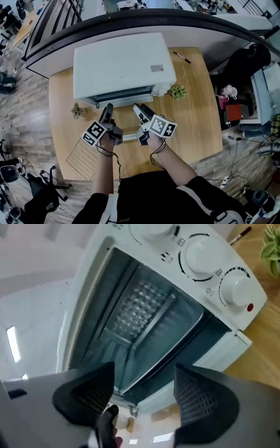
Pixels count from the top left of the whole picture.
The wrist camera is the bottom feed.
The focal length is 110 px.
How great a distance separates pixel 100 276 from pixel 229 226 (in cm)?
57.1

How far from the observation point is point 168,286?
326 millimetres

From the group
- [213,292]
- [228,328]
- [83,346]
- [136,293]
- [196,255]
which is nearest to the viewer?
[196,255]

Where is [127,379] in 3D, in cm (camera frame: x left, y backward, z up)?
(3.7, -33.2, -13.5)

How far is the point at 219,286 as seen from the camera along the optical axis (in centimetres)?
9.8

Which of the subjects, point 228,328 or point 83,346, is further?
point 83,346

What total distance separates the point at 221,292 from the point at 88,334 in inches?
9.88

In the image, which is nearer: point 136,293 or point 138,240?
point 138,240

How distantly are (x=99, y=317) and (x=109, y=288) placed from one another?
0.066m

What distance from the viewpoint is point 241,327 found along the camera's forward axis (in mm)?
125

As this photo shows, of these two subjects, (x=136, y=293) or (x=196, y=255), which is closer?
(x=196, y=255)

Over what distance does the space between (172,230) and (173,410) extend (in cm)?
30.7

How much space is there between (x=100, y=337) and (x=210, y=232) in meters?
0.438

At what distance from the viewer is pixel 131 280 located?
0.327 metres

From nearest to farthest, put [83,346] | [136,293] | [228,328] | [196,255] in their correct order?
[196,255], [228,328], [83,346], [136,293]

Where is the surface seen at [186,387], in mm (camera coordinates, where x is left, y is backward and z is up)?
(-35, -79, -41)

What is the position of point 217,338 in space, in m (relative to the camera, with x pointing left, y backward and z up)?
(-0.133, -0.164, -0.009)

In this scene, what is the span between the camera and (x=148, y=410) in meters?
0.253

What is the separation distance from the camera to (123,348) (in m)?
0.449

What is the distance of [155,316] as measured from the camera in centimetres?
38.5

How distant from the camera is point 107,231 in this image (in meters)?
0.075

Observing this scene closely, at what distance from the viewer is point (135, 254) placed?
9.2cm

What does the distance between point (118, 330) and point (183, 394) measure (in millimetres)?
397
